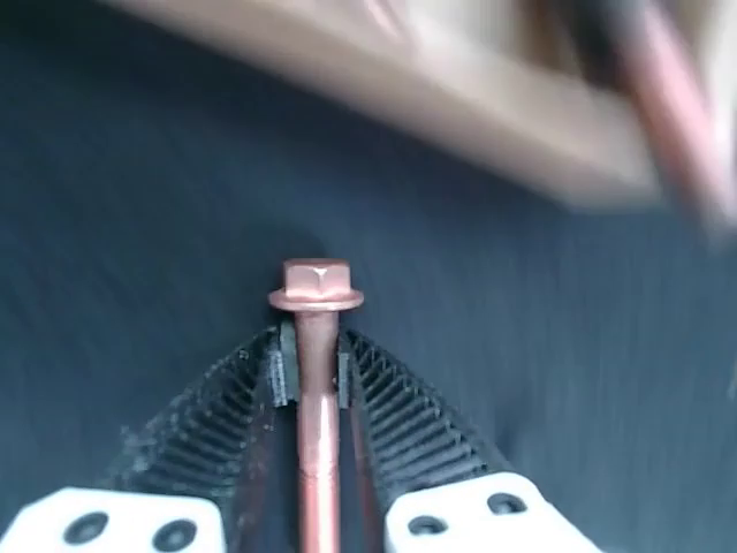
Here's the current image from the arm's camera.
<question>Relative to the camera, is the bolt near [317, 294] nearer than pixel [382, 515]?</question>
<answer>nope</answer>
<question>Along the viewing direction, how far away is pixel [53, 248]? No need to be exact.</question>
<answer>0.12 metres</answer>
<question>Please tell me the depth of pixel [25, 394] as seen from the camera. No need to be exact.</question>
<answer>0.12 metres</answer>
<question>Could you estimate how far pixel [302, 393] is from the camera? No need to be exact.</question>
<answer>0.12 metres</answer>
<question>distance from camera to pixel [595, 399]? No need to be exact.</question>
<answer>0.14 metres</answer>
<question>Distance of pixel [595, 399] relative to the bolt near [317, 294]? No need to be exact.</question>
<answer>0.08 metres</answer>
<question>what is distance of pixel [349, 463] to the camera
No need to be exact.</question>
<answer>0.13 metres</answer>
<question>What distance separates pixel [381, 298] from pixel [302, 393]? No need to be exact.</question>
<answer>0.03 metres</answer>
